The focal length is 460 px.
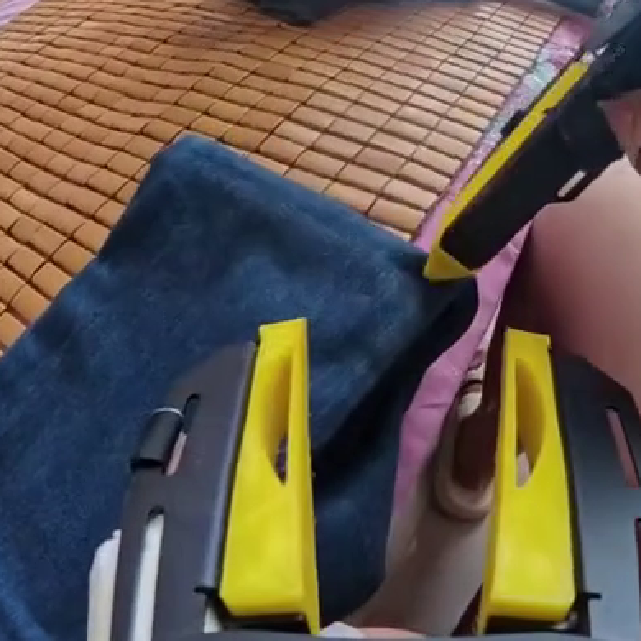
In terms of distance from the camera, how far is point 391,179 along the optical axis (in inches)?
14.73

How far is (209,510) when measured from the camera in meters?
0.075

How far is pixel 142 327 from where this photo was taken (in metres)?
0.297

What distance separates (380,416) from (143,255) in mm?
190

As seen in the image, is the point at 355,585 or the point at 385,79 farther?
the point at 385,79

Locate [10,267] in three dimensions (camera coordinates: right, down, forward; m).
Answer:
(-0.275, -0.046, 0.364)

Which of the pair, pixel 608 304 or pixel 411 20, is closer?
pixel 608 304

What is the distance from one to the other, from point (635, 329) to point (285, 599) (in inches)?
10.96

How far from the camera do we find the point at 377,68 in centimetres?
46.5

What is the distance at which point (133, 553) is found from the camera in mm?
70

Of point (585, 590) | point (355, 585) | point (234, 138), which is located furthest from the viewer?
point (234, 138)

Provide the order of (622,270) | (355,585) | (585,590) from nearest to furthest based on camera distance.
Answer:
1. (585,590)
2. (355,585)
3. (622,270)

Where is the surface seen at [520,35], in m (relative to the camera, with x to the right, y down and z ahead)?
(0.250, -0.385, 0.508)

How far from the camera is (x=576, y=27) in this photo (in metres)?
0.529

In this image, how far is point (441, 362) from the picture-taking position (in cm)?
32.2

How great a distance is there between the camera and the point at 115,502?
0.245 m

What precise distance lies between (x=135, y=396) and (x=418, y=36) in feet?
1.665

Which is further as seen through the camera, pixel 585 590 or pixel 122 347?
pixel 122 347

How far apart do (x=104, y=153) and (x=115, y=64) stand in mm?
189

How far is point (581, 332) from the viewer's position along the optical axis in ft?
0.968

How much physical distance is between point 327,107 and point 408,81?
0.324 feet

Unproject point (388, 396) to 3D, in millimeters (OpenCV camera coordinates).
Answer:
(37, 42, 251)

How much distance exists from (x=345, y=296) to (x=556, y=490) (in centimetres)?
19.8
